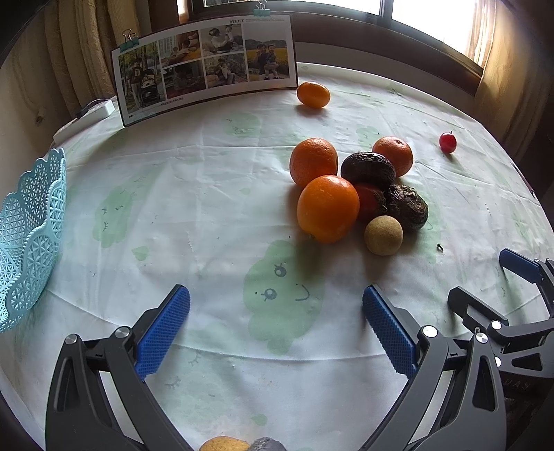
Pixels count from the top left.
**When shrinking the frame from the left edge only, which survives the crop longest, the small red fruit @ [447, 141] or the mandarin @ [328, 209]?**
the small red fruit

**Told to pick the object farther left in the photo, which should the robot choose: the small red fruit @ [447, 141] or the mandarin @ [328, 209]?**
the mandarin

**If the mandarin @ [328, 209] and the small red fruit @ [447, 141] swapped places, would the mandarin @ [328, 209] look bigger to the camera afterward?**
no

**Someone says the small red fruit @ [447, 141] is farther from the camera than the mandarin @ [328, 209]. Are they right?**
yes

